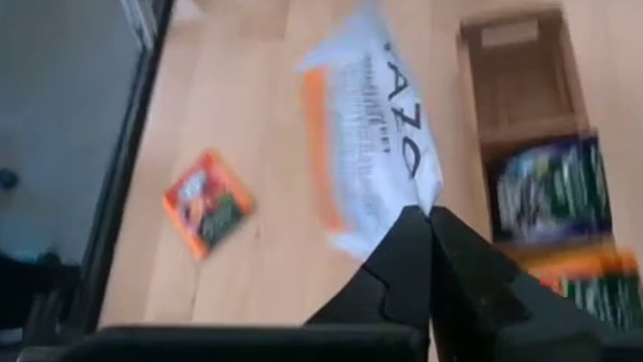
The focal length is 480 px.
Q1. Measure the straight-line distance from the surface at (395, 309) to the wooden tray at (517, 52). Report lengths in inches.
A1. 13.6

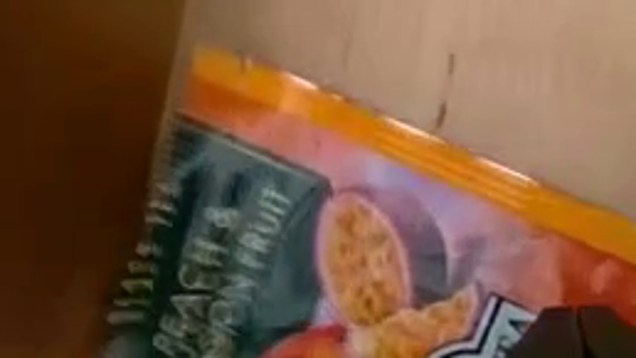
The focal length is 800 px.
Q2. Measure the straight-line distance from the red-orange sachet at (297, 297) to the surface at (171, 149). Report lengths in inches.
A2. 1.2

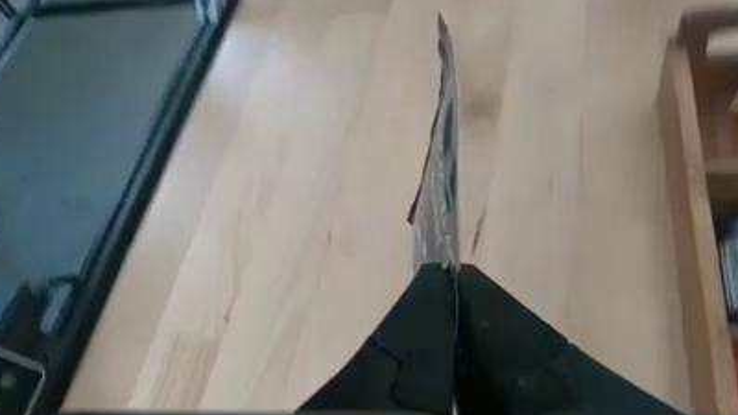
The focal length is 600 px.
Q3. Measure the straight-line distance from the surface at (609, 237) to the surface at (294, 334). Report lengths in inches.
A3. 7.1

